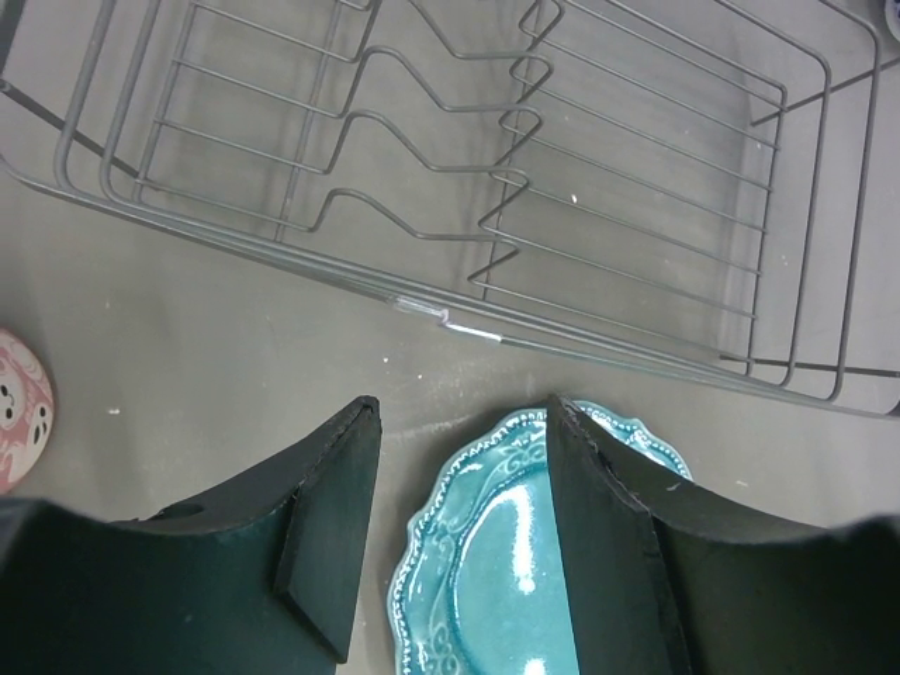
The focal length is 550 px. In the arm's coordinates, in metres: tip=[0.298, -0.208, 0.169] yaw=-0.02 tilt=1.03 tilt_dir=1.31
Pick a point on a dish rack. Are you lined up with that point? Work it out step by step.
Dish rack: at (551, 176)
Going straight down, the gripper lands at: (358, 404)
Gap right in the picture ~ 0.115 m
Gap up in the picture ~ 0.138 m
Picture right, in the arm's axes = (cos(yaw), sin(yaw)) = (cos(-0.02), sin(-0.02)) = (1.000, -0.020)
Picture up, in the arm's axes = (-sin(yaw), cos(yaw)) = (0.020, 1.000)
Move = gap right * picture right + gap up * picture up = 0.115 * (1.000, -0.020) + 0.138 * (0.020, 1.000) = (0.118, 0.136) m
New position = tip + move = (0.298, -0.208) + (0.118, 0.136) = (0.416, -0.072) m
Length of the move = sqrt(0.118**2 + 0.136**2) = 0.180 m
Lined up (within 0.02 m)? 0.180 >= 0.02, so no
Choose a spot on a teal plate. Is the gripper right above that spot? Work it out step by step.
Teal plate: at (476, 596)
Going straight down, the gripper lands at: (358, 404)
Gap right in the picture ~ 0.065 m
Gap up in the picture ~ -0.105 m
Picture right, in the arm's axes = (cos(yaw), sin(yaw)) = (cos(-0.02), sin(-0.02)) = (1.000, -0.020)
Picture up, in the arm's axes = (-sin(yaw), cos(yaw)) = (0.020, 1.000)
Move = gap right * picture right + gap up * picture up = 0.065 * (1.000, -0.020) + (-0.105) * (0.020, 1.000) = (0.063, -0.106) m
New position = tip + move = (0.298, -0.208) + (0.063, -0.106) = (0.361, -0.314) m
Length of the move = sqrt(0.063**2 + (-0.106)**2) = 0.123 m
Lined up (within 0.02 m)? 0.123 >= 0.02, so no
